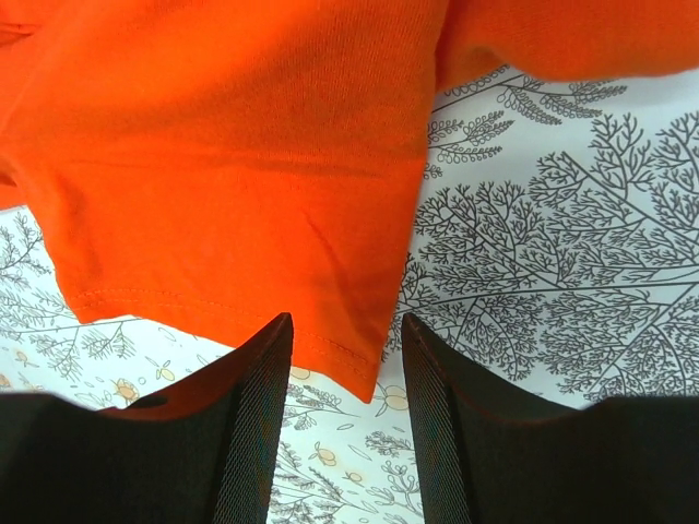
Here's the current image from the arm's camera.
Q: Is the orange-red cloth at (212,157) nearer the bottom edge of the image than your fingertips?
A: no
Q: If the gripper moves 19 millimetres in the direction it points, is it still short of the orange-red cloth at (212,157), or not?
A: yes
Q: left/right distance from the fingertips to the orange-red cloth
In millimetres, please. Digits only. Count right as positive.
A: -45
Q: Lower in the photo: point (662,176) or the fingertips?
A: the fingertips
